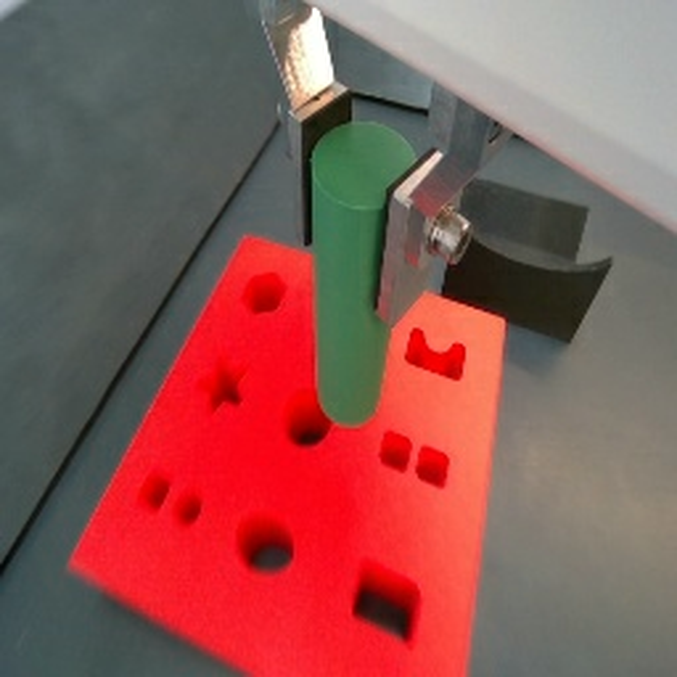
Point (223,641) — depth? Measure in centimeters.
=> 22.3cm
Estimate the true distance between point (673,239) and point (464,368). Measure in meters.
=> 0.307m
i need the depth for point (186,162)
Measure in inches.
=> 17.1in
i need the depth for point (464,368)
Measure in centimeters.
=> 30.0cm
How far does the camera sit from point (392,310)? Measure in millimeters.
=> 133mm
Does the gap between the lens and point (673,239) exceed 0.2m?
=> yes
